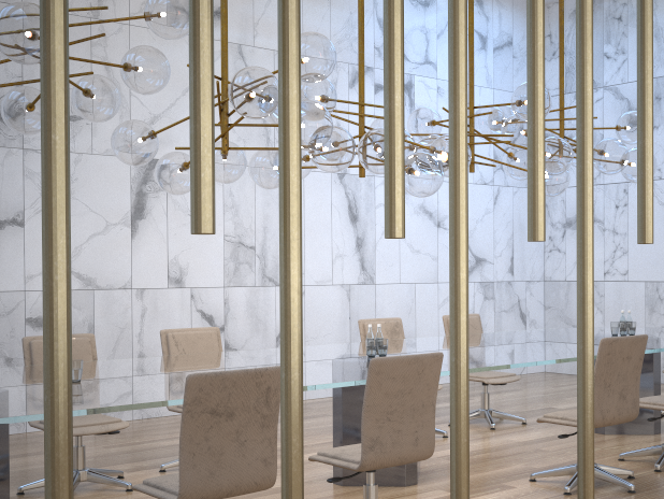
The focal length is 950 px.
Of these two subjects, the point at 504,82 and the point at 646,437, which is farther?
the point at 504,82

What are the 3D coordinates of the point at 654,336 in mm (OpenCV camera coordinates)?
(2785, 745, 8013)

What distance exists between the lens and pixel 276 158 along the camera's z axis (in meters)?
6.39

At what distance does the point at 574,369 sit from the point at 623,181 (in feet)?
8.43

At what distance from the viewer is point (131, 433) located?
8.45 meters

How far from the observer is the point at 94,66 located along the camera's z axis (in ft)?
29.8

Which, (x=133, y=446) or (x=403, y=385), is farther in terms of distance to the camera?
(x=133, y=446)

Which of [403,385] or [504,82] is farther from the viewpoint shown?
[504,82]

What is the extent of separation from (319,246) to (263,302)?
0.94 metres

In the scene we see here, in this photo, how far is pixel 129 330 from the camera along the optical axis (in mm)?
9217

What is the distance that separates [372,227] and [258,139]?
5.81 feet

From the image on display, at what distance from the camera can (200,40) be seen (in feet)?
2.99

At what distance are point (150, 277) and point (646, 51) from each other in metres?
8.33

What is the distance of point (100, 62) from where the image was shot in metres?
5.46

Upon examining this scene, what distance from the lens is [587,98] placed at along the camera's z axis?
49.6 inches

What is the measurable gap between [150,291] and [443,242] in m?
3.93

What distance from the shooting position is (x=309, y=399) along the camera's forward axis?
10463 millimetres

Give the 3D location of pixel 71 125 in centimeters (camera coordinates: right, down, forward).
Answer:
(-235, -112, 893)

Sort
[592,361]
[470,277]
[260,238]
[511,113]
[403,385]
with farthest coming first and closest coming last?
[470,277], [260,238], [511,113], [403,385], [592,361]

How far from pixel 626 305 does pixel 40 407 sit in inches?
354

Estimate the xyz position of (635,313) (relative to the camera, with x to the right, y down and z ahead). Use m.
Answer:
(3.80, 0.80, 11.65)

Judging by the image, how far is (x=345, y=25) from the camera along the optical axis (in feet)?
35.6

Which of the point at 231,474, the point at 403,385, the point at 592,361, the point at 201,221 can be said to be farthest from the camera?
the point at 403,385
